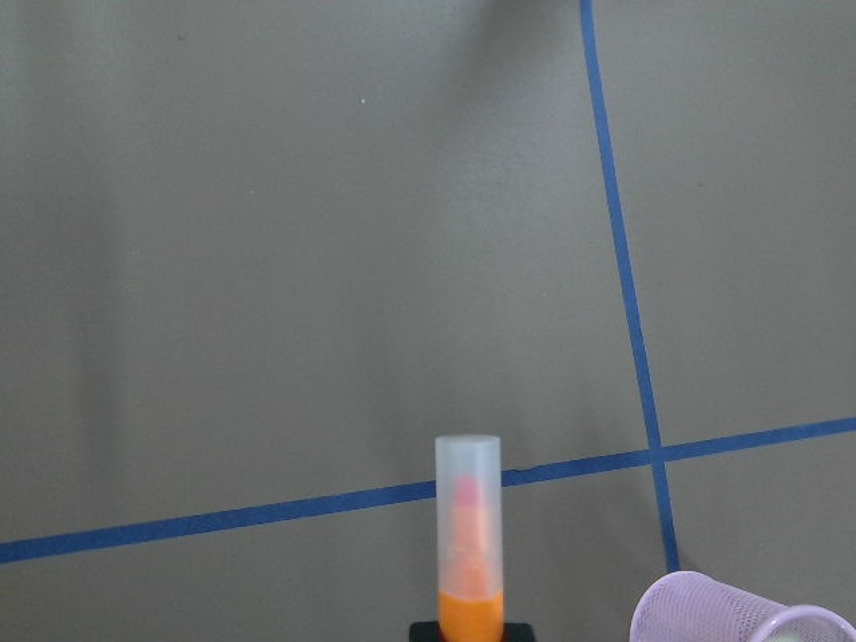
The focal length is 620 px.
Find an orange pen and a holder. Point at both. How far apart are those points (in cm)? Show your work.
Orange pen: at (470, 549), depth ≈ 15.8 cm
Holder: at (722, 622), depth ≈ 33.6 cm
Difference across the image ≈ 18.3 cm
Depth difference = 33.6 - 15.8 = 17.8 cm
Straight-line distance = √(difference across the image² + depth difference²) = √(18.3² + 17.8²) = 25.5 cm
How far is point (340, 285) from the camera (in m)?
0.378
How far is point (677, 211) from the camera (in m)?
0.447
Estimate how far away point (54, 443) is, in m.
0.327
